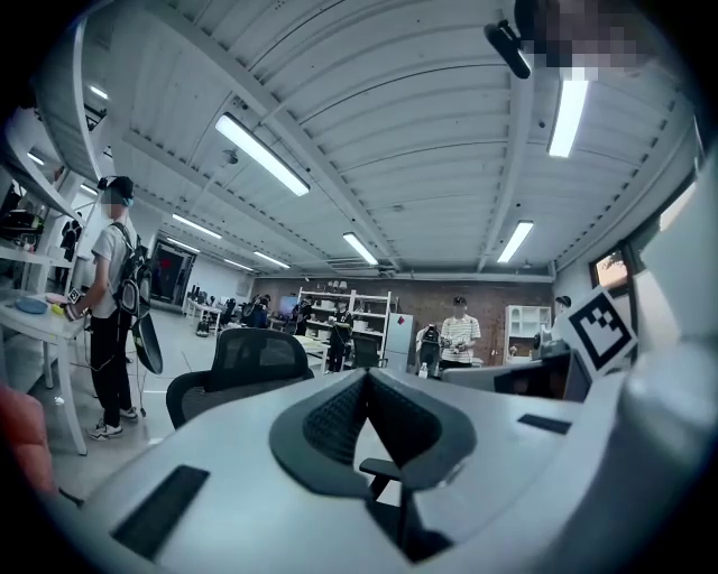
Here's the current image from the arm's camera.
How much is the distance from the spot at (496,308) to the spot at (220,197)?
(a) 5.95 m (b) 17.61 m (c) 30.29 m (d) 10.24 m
a
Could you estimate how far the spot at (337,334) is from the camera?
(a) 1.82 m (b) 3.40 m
b
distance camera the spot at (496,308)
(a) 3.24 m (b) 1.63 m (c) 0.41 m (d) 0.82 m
a
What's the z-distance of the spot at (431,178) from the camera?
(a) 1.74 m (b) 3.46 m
a
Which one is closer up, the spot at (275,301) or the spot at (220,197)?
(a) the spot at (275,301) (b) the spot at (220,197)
b
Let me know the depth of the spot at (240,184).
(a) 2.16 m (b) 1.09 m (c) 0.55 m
a
